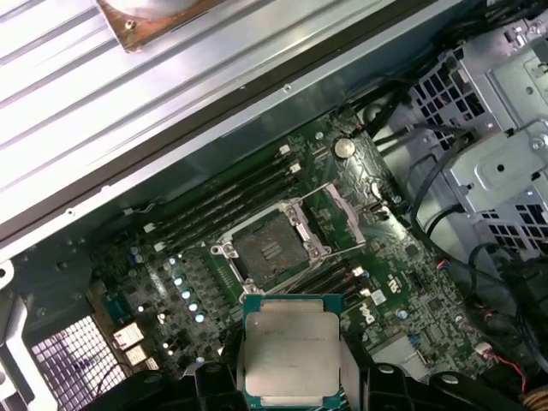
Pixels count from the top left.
- the square socket at (267, 249) camera distance (centimetres): 33.4
- deeper object, the surface at (524, 144) vs the surface at (324, 174): surface at (324, 174)
- the cpu at (288, 350) depth (centimetres): 15.2
- measured depth of the surface at (285, 288) (centimetres): 33.3
